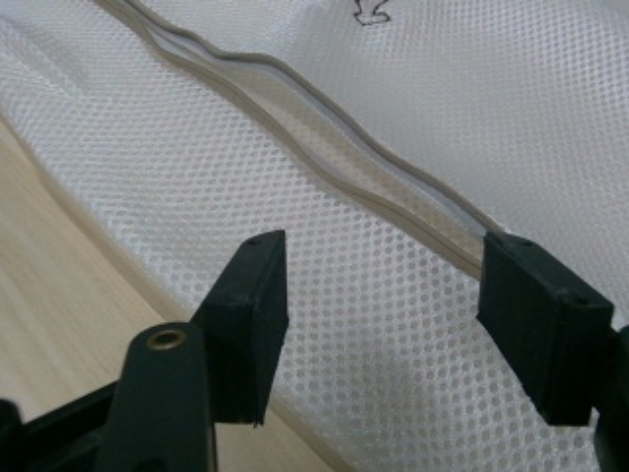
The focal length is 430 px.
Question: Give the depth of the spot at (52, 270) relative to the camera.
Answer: Around 0.153 metres

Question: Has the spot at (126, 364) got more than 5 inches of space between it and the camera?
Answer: No

